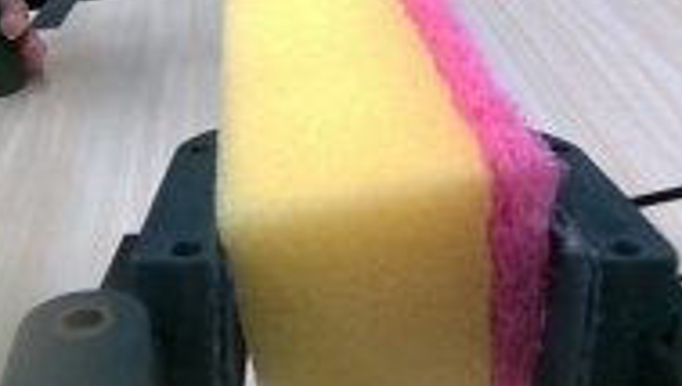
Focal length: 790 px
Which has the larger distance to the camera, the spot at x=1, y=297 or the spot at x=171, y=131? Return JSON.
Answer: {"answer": "spot at x=171, y=131"}
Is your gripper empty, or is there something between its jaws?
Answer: There is a sponge between the jaws.
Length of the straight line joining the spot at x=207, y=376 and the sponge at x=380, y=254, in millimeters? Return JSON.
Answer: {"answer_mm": 23}
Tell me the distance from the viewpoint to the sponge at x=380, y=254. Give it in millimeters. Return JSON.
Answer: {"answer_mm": 61}
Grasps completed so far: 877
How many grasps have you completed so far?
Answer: I have completed 877 grasps so far.
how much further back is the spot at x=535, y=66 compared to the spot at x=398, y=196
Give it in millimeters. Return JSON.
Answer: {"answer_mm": 298}
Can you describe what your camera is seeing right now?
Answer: I see a yellow sponge with a pink scrubbing layer between two dark gripper jaws, above a pale wood-grain surface, with part of someone's hand at the upper left.
